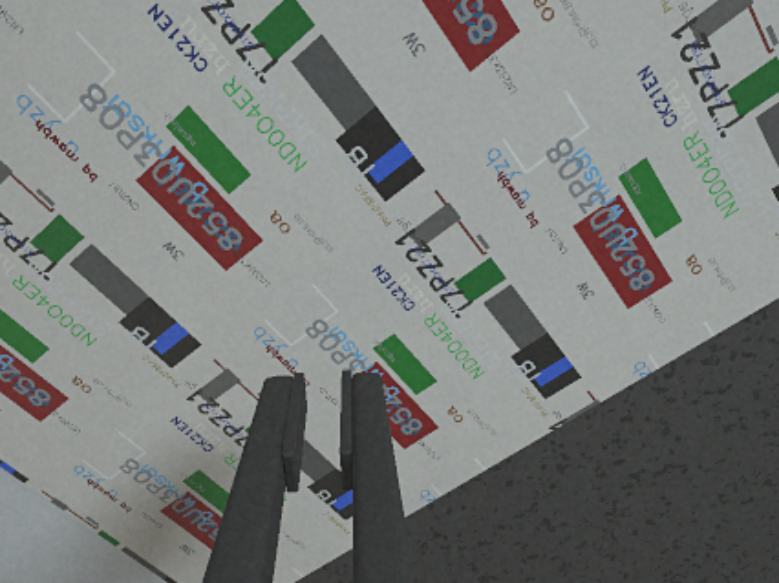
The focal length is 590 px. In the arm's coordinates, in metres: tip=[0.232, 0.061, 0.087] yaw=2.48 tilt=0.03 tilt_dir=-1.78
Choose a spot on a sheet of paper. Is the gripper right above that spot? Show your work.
Sheet of paper: at (328, 214)
Where the gripper would land: (329, 335)
Gap right in the image ≈ 0.002 m
Gap up in the image ≈ 0.035 m
Image right, in the arm's axes = (cos(yaw), sin(yaw)) = (cos(2.48), sin(2.48)) = (-0.789, 0.614)
Image up, in the arm's axes = (-sin(yaw), cos(yaw)) = (-0.614, -0.789)
Move = gap right × image right + gap up × image up = 0.002 × (-0.789, 0.614) + 0.035 × (-0.614, -0.789) = (-0.023, -0.026) m
Goal = tip + move = (0.232, 0.061) + (-0.023, -0.026) = (0.209, 0.035) m
Distance to move = √((-0.023)² + (-0.026)²) = 0.035 m
Lined up (within 0.02 m)? 0.035 ≥ 0.02, so no
